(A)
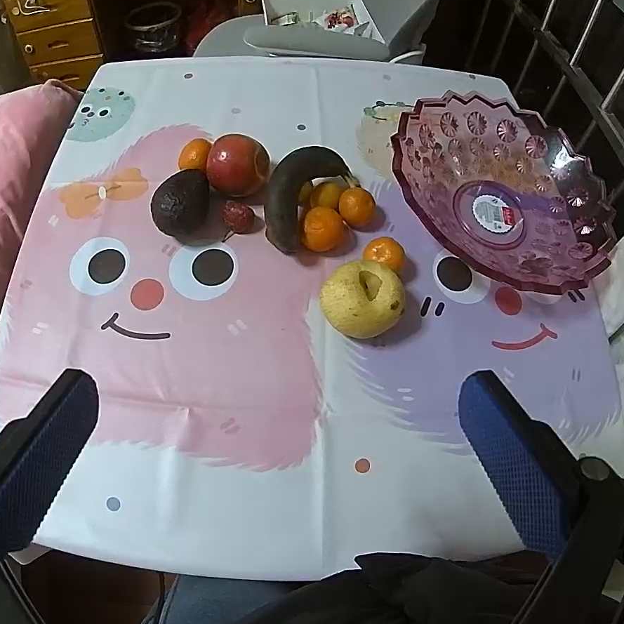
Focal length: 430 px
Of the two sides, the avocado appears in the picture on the left.
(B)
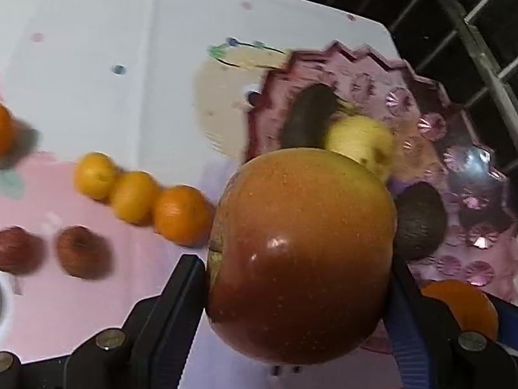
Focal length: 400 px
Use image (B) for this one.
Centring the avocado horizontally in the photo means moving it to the left.
